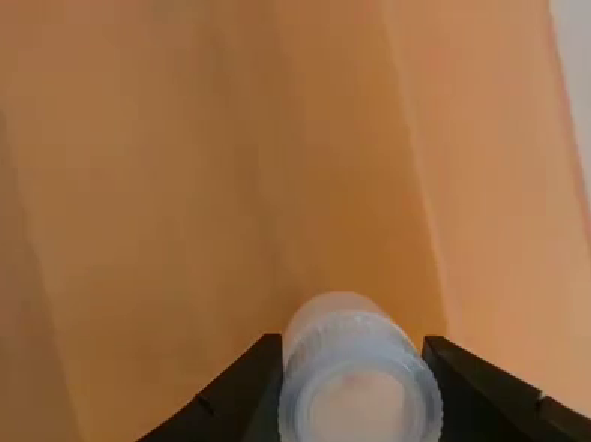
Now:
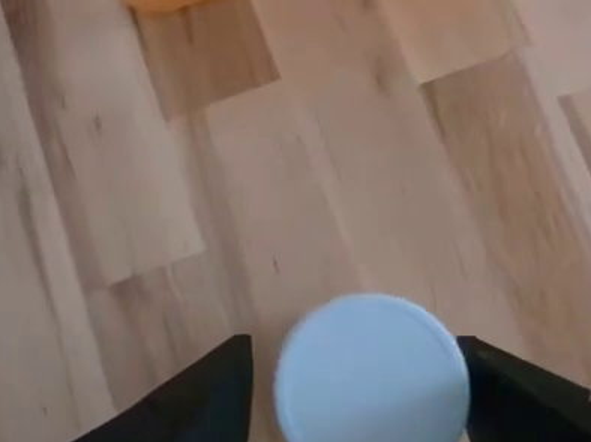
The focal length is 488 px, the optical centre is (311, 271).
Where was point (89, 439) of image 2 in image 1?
on the gripper
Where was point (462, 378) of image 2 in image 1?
moved
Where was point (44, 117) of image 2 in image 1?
out of view
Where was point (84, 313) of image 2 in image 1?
out of view
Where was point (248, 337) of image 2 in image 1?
on the gripper
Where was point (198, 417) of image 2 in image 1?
on the gripper
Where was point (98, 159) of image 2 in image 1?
out of view
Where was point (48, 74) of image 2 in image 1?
out of view
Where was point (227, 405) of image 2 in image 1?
on the gripper
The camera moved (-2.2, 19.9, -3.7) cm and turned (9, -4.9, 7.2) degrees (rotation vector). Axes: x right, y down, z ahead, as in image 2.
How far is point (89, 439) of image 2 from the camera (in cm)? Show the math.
In image 1: it moves with the camera, so can't triangulate
Depth ≈ 6.3 cm
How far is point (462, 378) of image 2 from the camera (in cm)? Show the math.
In image 1: it moved, so can't triangulate
Depth ≈ 8.8 cm
